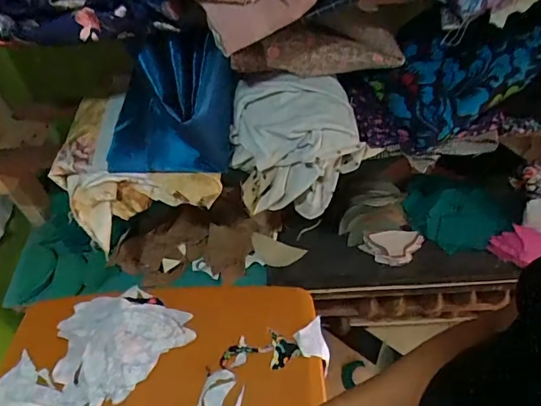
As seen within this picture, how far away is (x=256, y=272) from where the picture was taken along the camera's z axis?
2.874 ft

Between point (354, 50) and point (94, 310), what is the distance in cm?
56.5

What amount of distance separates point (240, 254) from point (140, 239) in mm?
196

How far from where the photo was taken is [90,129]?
0.692 meters

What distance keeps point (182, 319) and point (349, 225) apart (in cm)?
37.0

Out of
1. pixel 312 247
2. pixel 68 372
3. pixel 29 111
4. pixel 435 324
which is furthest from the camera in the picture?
pixel 435 324

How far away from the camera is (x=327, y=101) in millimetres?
665

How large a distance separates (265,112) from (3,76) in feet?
2.312

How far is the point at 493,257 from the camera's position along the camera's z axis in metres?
0.853

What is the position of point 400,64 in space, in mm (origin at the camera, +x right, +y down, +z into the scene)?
(197, -210, 695)

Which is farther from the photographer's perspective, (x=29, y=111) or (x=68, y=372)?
(x=29, y=111)

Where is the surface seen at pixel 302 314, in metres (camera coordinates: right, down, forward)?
(0.049, 0.172, 0.703)

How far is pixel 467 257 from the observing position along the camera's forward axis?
862mm

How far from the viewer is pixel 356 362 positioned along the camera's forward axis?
134.9 centimetres

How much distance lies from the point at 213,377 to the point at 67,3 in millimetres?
501

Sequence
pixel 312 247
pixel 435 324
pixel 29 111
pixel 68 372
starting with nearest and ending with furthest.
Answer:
pixel 68 372
pixel 312 247
pixel 29 111
pixel 435 324

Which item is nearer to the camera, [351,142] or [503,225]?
[351,142]

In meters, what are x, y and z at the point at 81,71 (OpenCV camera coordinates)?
(-0.316, -0.219, 0.766)

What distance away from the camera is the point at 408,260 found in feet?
2.759

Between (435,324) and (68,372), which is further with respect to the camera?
(435,324)

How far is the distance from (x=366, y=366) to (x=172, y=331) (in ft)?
2.759

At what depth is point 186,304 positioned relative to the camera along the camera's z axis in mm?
727

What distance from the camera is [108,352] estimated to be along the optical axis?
66.9 cm
